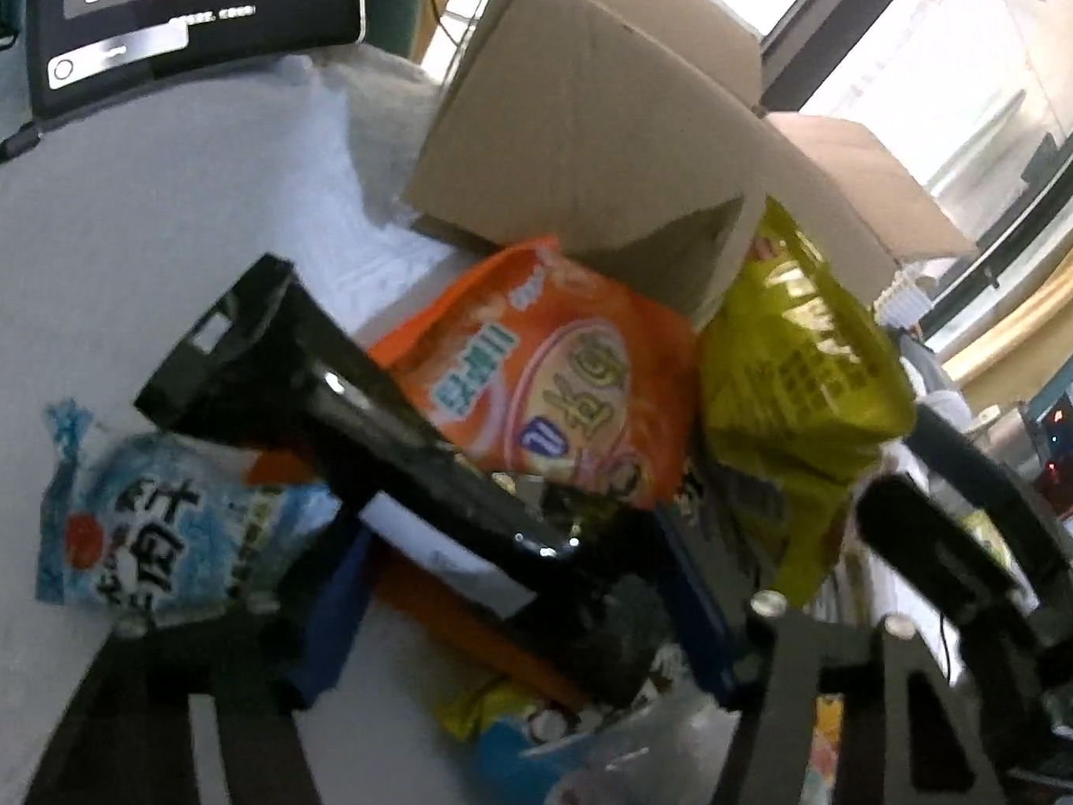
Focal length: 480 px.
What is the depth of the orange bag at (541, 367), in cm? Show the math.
Real span ≈ 9.8 cm
Opposite edges: (434, 303), (685, 454)
Span in the image = √((685 − 434)² + (454 − 303)²) = 293 px
Depth = focal length × real span ÷ span in the image = 480 × 9.8 ÷ 293 = 16.1 cm
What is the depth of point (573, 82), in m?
0.14
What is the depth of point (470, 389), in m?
0.14
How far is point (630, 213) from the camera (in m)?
0.18
